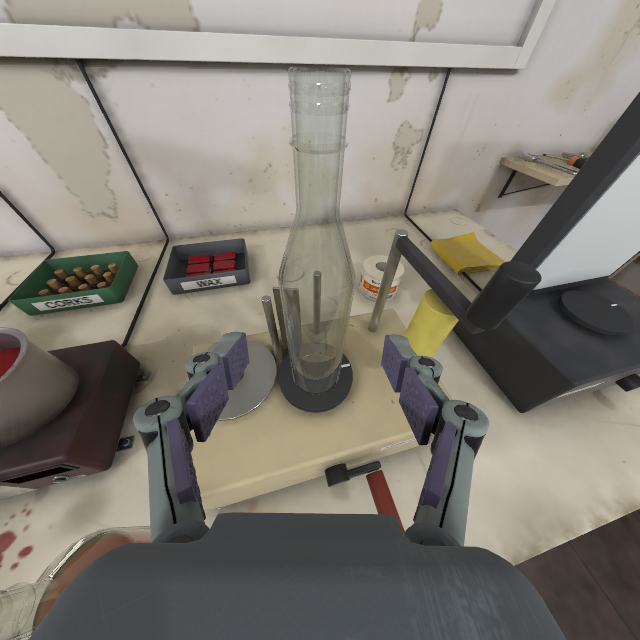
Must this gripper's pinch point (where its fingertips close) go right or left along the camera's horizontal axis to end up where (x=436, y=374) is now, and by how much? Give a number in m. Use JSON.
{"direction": "right", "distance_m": 0.058}

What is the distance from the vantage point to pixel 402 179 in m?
0.820

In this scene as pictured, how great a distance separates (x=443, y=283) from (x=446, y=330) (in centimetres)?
4.3

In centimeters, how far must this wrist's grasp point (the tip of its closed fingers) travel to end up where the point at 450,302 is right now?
12.7

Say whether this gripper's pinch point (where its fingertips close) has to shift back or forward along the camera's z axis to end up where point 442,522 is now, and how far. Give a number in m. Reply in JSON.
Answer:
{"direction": "back", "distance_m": 0.079}

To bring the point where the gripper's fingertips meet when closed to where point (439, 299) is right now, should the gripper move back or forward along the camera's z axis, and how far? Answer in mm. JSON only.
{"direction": "forward", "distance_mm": 65}

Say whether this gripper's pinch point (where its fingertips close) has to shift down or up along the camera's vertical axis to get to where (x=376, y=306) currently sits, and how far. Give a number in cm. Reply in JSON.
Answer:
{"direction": "up", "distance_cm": 4.1}

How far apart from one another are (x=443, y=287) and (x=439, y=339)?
0.172 ft

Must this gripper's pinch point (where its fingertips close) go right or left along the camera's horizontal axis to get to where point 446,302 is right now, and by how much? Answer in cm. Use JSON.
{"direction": "right", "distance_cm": 11.0}

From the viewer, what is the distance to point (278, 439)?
265mm

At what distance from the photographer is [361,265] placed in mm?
692

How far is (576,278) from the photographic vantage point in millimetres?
427

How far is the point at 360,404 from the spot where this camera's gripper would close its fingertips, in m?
0.186

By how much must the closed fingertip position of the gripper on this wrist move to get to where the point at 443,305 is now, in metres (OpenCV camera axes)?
(0.111, -0.035, 0.061)

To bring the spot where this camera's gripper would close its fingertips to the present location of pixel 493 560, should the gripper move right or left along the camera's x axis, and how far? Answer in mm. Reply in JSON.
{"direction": "right", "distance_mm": 32}

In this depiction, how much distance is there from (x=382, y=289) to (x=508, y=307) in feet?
0.538

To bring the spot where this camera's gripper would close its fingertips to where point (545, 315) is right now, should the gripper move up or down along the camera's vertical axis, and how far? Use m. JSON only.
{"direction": "up", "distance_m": 0.030}

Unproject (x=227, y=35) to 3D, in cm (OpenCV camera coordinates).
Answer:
(-19.4, -59.6, 47.8)

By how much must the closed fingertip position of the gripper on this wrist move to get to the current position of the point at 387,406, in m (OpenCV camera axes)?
(0.089, 0.089, 0.154)

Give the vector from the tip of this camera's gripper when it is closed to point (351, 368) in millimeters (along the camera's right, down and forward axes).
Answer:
(46, 44, 172)
